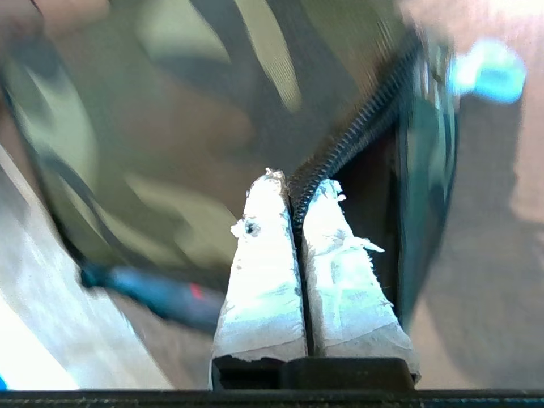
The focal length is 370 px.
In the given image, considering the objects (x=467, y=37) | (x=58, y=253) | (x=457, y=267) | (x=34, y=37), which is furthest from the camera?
(x=58, y=253)

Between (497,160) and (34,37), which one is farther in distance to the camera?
(34,37)

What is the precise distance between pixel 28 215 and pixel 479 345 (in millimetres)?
778

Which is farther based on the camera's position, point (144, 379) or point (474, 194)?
point (144, 379)

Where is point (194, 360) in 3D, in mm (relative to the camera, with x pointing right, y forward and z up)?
(-136, 634, -273)

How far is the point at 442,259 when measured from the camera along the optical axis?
1.131 feet

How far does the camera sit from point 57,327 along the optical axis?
87.8 centimetres

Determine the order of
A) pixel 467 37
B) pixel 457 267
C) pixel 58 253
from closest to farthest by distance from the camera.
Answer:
pixel 467 37 < pixel 457 267 < pixel 58 253

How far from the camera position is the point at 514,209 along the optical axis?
0.298m

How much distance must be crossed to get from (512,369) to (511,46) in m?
0.295

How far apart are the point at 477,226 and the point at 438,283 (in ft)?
0.232

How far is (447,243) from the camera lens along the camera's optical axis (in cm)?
33.5

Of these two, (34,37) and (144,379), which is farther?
(144,379)

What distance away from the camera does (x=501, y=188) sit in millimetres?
297

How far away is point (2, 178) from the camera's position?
2.269 ft

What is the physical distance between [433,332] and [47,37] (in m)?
0.585

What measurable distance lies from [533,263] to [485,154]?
0.336ft

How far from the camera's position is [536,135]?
27.1 cm

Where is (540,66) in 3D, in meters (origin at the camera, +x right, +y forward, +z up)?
(0.183, 0.254, 0.094)

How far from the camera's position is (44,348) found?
99.3 cm

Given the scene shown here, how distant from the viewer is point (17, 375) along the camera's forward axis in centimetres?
122.4

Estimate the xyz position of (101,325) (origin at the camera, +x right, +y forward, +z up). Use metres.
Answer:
(-0.358, 0.753, -0.255)

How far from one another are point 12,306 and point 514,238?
1.164 meters
